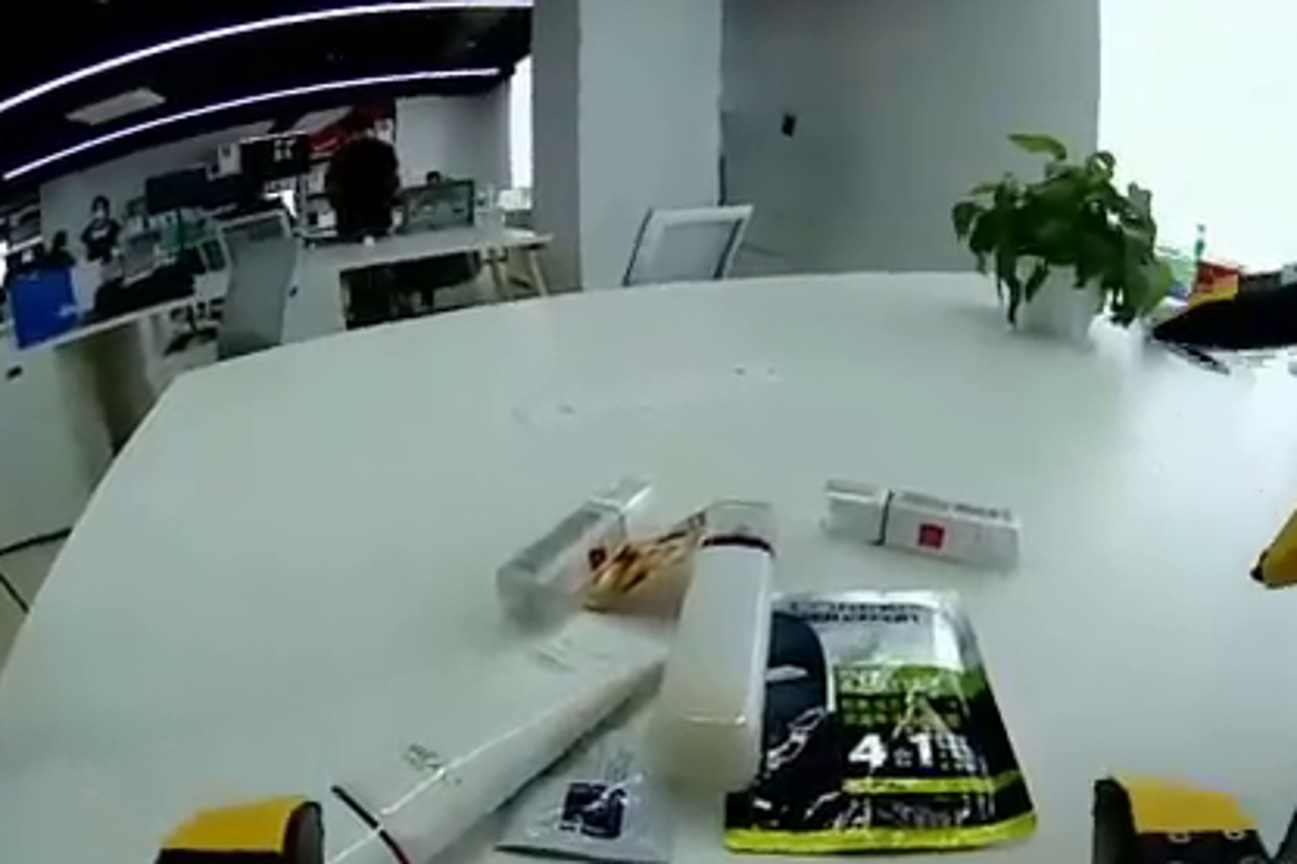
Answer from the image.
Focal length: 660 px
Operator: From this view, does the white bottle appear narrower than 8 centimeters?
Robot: yep
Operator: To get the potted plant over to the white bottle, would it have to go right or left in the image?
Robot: left
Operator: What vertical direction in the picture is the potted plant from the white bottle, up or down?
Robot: up
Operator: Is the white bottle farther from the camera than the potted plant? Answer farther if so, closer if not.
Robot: closer
